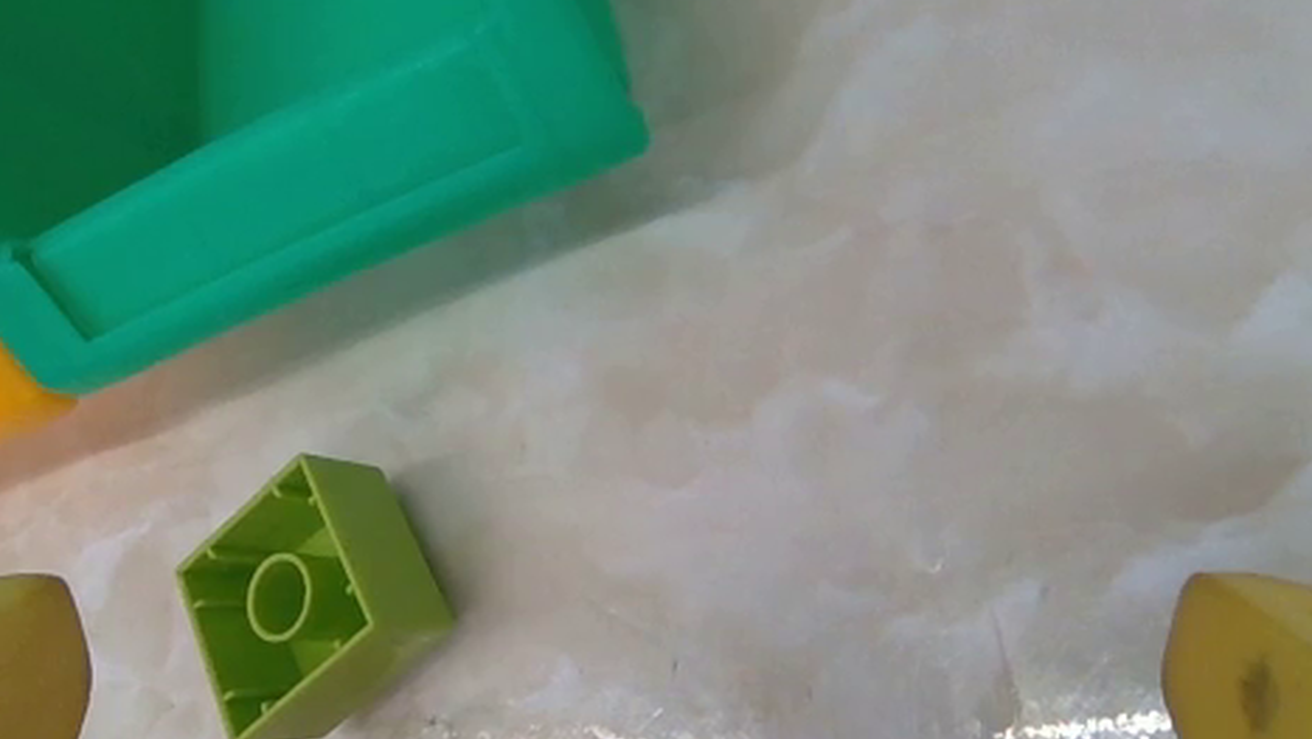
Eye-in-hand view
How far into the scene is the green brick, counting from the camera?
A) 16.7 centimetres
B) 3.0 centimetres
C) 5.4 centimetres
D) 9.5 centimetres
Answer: A
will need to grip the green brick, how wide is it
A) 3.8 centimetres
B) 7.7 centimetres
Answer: A
